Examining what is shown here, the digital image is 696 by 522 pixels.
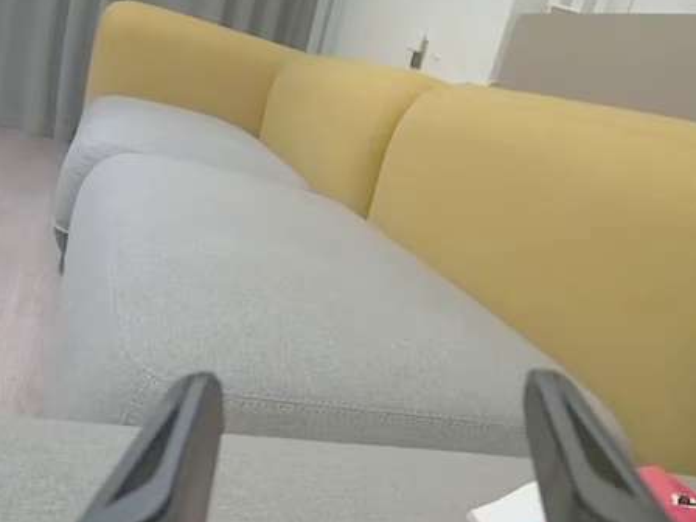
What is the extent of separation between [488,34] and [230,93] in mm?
1072

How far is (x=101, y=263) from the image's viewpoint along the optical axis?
88.9cm

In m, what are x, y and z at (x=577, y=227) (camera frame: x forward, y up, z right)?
(1.047, 0.044, 0.315)

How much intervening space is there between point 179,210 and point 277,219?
6.46 inches

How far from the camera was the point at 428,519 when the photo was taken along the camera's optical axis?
0.40 metres

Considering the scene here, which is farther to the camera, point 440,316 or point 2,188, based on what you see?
point 2,188

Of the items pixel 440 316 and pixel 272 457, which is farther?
pixel 440 316

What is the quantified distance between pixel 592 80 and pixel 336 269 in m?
0.94

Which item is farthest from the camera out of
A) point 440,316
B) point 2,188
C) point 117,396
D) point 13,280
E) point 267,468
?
point 2,188

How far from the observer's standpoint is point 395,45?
8.764 feet

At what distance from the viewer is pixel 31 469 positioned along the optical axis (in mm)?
356

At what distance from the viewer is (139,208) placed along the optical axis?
108.5cm

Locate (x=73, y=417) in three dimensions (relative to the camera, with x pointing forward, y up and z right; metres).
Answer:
(0.648, -0.135, -0.235)

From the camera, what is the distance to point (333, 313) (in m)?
0.79

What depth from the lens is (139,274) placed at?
0.81 meters

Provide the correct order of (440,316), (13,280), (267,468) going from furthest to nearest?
(13,280), (440,316), (267,468)

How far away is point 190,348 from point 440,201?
0.88 meters

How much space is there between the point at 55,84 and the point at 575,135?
2867mm

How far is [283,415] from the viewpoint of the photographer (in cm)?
62.9

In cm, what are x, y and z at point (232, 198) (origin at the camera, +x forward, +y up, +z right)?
(125.7, 9.9, -18.7)

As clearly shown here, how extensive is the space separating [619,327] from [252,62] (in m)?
2.12

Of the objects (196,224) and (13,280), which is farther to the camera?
(13,280)

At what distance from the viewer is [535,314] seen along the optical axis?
3.535 ft
